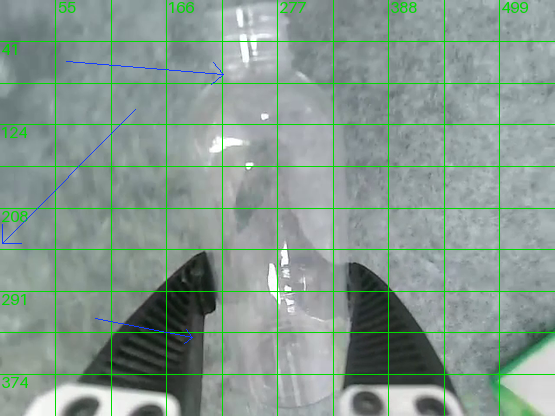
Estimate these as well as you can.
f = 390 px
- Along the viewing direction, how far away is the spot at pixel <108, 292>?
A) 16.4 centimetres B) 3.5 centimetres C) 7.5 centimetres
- A
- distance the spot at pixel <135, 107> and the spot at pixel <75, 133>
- 2.5 centimetres
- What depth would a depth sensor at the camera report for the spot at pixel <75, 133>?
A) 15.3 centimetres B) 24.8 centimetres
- A
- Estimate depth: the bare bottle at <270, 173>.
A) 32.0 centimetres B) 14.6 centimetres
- B
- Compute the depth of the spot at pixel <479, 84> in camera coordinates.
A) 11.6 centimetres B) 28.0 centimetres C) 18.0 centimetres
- C
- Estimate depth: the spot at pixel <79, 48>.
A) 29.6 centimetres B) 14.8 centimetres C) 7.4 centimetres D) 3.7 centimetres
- B
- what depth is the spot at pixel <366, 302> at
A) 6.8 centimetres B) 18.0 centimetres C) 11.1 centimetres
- C
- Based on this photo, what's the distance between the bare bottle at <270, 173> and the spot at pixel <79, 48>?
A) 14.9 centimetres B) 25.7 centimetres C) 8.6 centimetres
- C
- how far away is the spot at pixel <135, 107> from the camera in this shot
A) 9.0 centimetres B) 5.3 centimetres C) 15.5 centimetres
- C
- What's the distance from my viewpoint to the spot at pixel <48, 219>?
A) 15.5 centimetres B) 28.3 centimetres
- A
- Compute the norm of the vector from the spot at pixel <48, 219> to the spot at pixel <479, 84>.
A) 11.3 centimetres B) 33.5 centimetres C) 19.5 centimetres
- C
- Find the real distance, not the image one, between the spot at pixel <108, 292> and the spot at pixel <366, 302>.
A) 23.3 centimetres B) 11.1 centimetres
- B
